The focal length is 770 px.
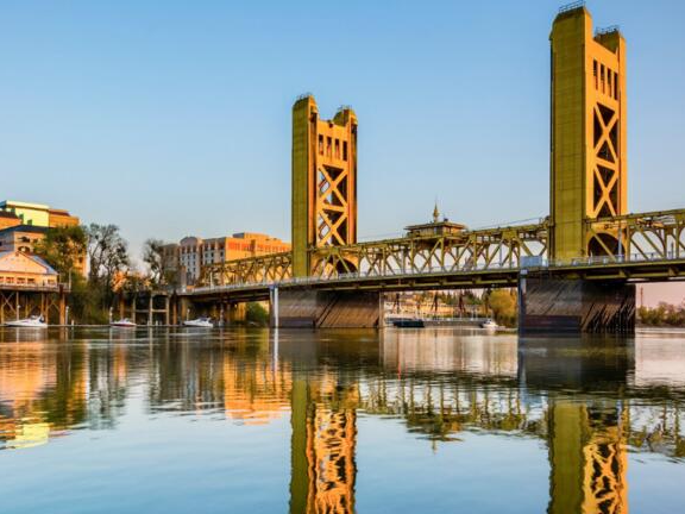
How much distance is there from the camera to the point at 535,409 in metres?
20.1

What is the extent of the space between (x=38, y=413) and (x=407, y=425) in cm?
875

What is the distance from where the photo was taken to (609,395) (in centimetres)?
2361

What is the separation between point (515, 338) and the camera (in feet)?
265

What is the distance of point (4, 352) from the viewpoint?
136 feet

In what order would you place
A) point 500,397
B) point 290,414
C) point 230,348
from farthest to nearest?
point 230,348 > point 500,397 > point 290,414

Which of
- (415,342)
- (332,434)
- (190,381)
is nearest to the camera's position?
(332,434)

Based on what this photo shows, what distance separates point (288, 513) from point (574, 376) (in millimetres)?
22520

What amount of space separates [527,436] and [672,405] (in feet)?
24.5

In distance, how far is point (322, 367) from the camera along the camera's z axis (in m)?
34.3

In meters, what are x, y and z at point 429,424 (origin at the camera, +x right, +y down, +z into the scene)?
(1.98, 3.80, 17.59)

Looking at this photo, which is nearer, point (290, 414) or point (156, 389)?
point (290, 414)

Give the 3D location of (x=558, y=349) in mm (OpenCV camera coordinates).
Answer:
(14738, 6312, 53442)

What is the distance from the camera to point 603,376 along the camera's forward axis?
30534 mm

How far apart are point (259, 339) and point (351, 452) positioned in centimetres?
5834

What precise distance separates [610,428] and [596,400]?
5347 mm

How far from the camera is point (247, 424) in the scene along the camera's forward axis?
56.9ft

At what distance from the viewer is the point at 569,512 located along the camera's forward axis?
1048cm

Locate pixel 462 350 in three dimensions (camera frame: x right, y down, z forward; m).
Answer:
(8.14, 6.38, 52.96)

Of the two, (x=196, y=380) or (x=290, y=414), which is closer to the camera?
(x=290, y=414)

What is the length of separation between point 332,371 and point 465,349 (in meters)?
25.1

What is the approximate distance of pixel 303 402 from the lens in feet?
68.6

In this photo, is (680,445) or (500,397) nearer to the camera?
(680,445)
